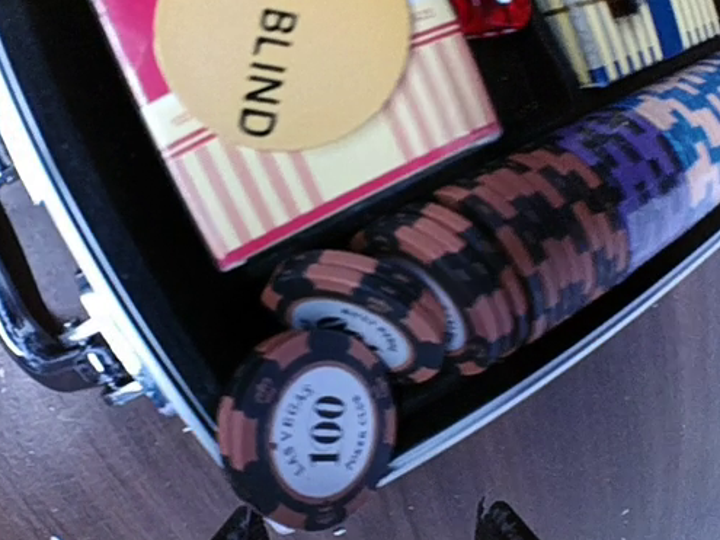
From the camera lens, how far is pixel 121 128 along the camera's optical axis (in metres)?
0.08

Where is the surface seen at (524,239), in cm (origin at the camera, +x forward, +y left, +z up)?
(8.9, -3.1, 0.6)

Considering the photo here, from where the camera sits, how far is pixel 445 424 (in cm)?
10.6

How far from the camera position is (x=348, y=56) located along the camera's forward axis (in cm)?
8.5

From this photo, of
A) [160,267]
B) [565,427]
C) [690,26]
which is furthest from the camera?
[565,427]

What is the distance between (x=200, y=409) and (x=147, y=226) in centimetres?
3.6

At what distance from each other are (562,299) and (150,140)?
85 millimetres

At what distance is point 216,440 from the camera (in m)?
0.09

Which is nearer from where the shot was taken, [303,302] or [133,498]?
[303,302]

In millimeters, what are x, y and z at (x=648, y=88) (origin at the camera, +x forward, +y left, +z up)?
(109, -76, 48)

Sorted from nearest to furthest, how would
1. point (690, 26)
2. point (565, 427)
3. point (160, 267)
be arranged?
point (160, 267)
point (690, 26)
point (565, 427)

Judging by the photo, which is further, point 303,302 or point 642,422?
point 642,422

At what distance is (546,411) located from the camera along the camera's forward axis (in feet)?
0.52

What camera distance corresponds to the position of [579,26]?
10.1 centimetres

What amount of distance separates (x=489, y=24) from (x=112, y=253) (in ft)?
0.30

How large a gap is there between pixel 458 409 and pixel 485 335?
0.084 feet

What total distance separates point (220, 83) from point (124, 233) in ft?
0.10

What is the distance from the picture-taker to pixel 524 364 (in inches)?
4.34

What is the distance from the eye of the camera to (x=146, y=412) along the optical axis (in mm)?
119

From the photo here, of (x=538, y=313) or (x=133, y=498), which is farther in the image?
(x=133, y=498)

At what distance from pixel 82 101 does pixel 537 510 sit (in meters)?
0.20

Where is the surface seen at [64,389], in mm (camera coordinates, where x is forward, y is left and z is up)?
(95, 66, -27)

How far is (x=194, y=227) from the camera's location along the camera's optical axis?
8.9 cm
